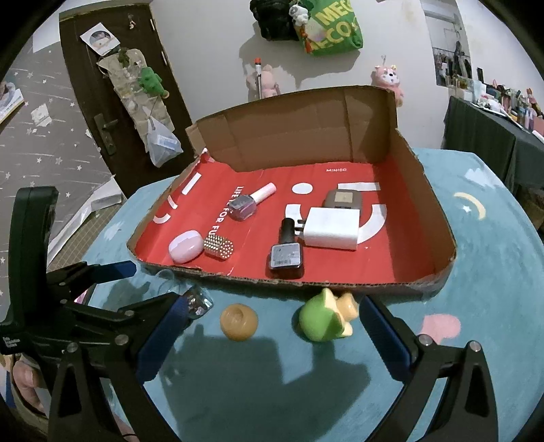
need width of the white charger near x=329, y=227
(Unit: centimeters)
5.8 cm

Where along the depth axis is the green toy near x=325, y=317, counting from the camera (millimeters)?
141 mm

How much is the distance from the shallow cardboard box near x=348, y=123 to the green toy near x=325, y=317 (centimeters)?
29.4 cm

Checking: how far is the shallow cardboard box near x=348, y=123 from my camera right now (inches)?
11.3 in

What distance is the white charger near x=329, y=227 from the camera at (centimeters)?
21.1 cm

